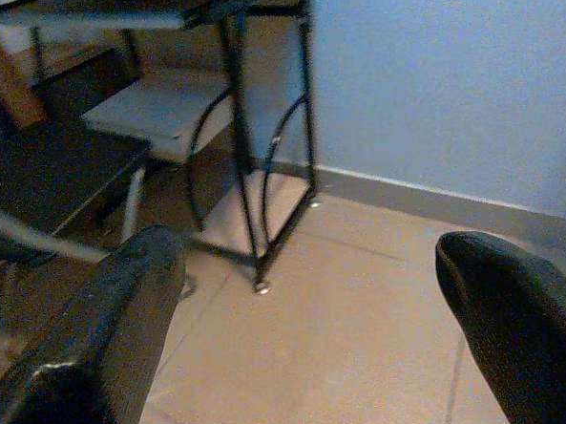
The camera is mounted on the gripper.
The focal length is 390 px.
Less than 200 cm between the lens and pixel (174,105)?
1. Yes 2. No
1.

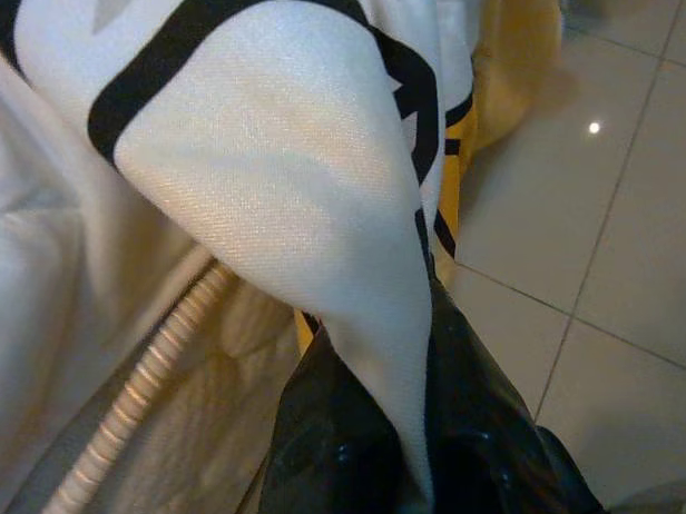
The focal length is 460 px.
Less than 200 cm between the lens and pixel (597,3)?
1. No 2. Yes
2.

